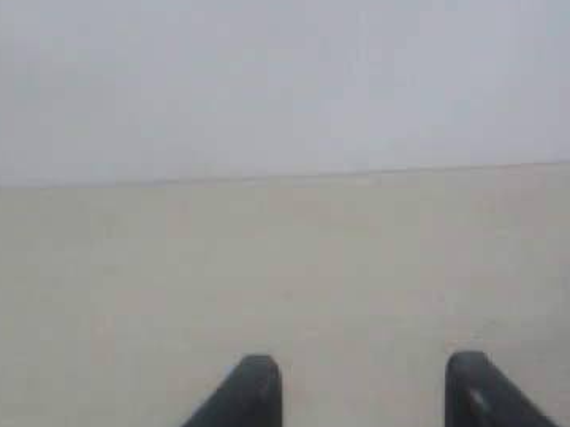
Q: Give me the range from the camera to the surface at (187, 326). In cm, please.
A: 49.3
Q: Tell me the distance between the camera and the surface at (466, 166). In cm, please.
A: 66.5
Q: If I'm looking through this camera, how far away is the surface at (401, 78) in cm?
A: 63.2
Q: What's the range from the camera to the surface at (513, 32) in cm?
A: 60.8
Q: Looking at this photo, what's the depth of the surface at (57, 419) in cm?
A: 43.1
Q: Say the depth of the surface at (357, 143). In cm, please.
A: 66.0
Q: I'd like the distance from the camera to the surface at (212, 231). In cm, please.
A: 60.3
